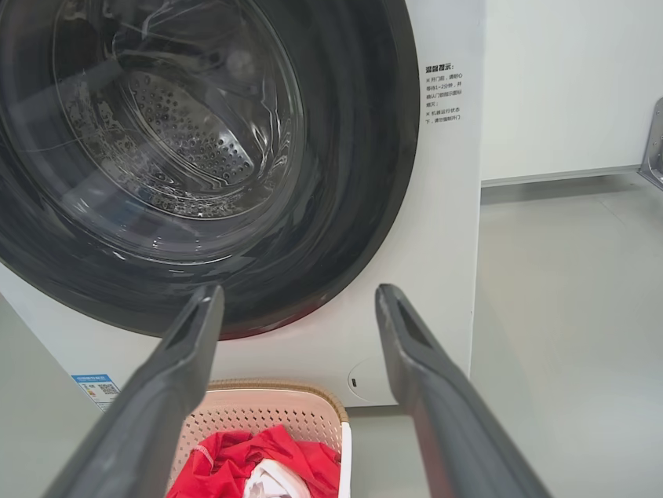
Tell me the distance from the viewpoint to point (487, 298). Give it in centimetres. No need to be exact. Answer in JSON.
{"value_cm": 79}
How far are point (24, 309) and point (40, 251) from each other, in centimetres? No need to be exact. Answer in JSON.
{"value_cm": 13}
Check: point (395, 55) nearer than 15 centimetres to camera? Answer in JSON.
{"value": false}
